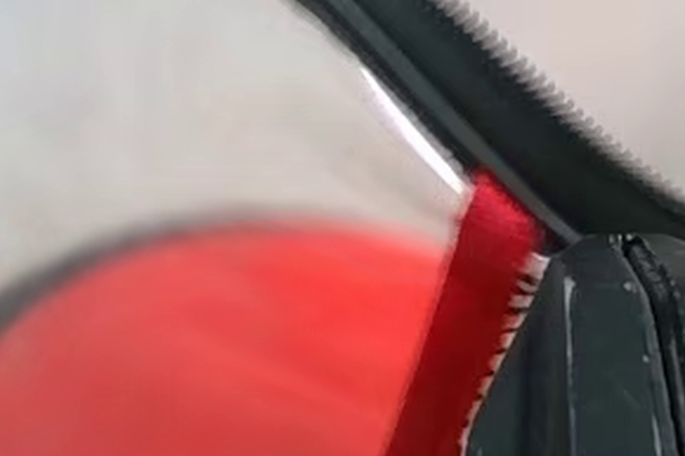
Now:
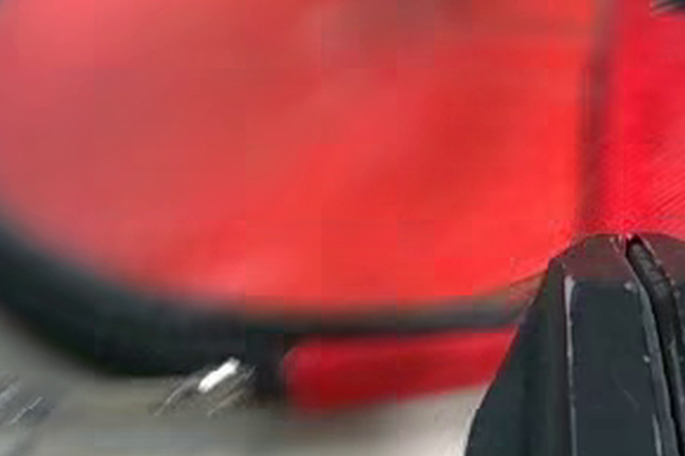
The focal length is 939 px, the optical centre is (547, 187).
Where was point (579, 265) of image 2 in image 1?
on the gripper
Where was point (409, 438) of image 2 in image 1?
out of view
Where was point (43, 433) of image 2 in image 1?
out of view
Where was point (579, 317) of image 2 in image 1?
on the gripper
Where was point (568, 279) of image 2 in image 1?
on the gripper
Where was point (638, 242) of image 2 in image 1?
on the gripper
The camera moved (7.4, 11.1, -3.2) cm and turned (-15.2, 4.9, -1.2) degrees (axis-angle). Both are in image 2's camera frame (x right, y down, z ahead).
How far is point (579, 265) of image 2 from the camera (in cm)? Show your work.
Same point in image 1: it moves with the camera, so can't triangulate
Depth ≈ 8.2 cm
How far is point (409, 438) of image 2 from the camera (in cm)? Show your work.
Same point in image 1: out of view, so can't triangulate
Depth ≈ 15.9 cm
